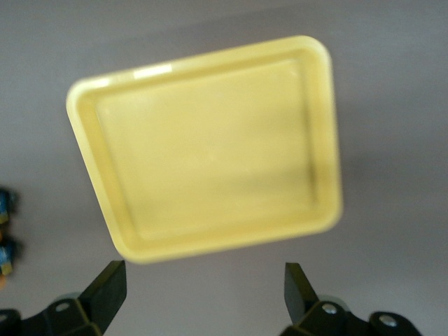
- forward gripper travel left to the yellow tray at x=211, y=146: 9 inches.
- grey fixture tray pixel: No grey fixture tray in this image.
